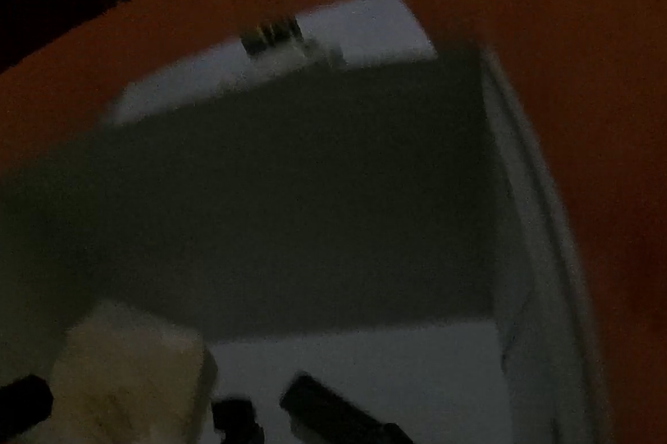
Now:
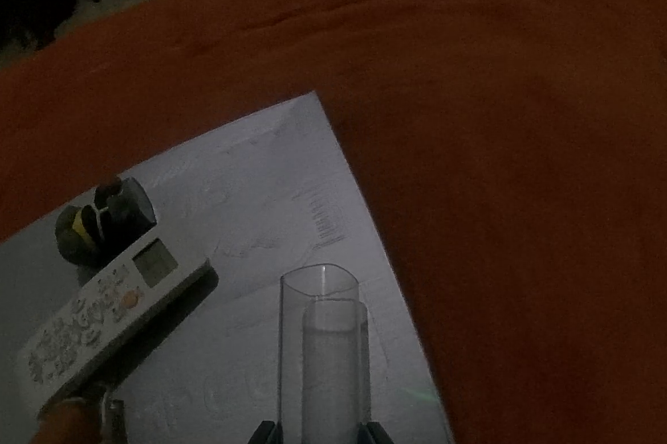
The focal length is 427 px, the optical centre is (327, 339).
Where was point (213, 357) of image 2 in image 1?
hidden
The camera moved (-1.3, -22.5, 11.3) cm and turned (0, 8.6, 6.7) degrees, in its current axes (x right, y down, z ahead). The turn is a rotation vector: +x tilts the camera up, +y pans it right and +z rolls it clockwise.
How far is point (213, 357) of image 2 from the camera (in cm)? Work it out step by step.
Match in image 1: hidden, so can't triangulate
Depth ~ 19.7 cm
